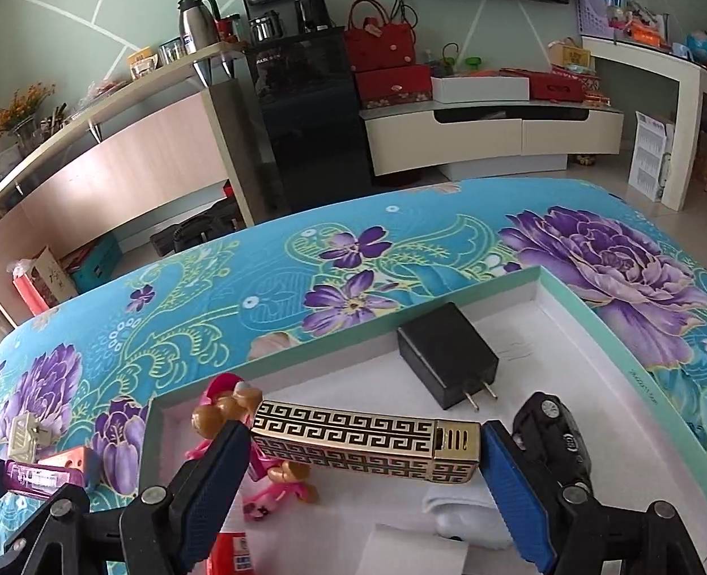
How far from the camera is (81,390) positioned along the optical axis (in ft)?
0.843

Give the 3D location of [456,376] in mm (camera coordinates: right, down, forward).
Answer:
(55, 47, 175)

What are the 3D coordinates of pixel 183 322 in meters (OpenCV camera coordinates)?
(-0.160, 0.029, 0.297)

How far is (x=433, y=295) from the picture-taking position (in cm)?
26.5

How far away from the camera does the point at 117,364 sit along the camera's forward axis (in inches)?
10.79

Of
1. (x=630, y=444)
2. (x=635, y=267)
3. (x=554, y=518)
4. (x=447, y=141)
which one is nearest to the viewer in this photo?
(x=554, y=518)

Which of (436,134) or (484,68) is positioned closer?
(436,134)

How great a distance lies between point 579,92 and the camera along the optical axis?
1.221m

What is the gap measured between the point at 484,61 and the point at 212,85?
4.146 feet

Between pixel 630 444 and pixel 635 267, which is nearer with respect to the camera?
pixel 630 444

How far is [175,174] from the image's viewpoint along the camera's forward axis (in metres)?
1.261

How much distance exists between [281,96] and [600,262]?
3.579 ft

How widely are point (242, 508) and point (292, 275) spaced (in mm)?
209

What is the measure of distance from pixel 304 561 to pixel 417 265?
237 mm

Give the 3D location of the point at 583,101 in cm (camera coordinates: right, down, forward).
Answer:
(109.2, -95.3, 123.8)

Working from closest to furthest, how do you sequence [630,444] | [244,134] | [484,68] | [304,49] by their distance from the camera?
1. [630,444]
2. [304,49]
3. [244,134]
4. [484,68]

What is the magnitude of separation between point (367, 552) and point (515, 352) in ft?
0.497

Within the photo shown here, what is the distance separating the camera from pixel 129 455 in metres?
0.201

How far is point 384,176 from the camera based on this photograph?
135.3 centimetres

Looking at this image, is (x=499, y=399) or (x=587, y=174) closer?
(x=499, y=399)

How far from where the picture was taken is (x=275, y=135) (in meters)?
1.110

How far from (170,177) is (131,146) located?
0.763ft

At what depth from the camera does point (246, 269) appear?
1.107 feet
